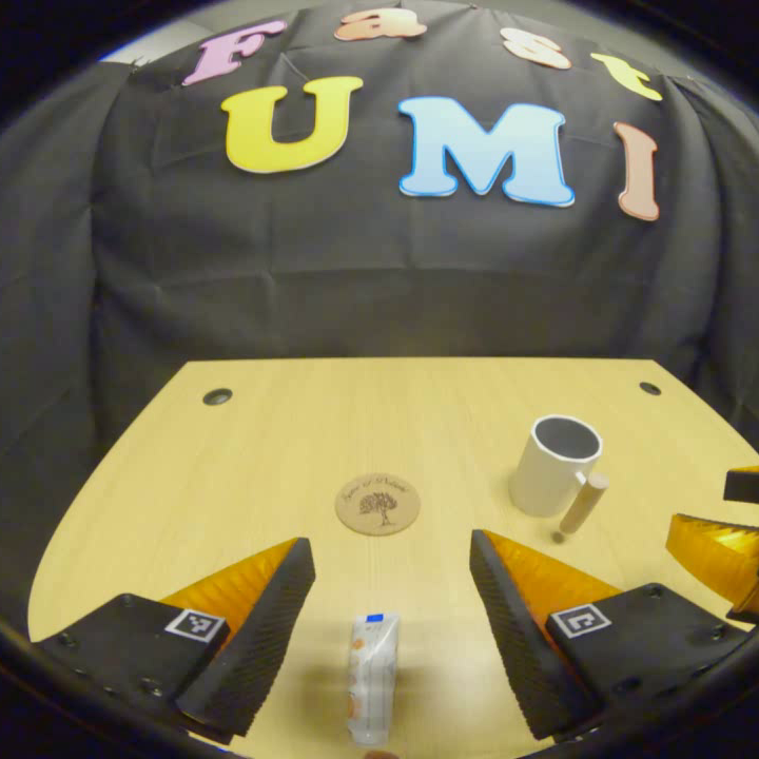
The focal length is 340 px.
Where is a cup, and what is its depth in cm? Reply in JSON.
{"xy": [556, 483], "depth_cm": 32.6}
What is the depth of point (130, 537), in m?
0.291
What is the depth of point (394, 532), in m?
0.343
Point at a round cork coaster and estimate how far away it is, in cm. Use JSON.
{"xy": [377, 504], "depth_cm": 38.6}
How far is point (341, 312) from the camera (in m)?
0.811
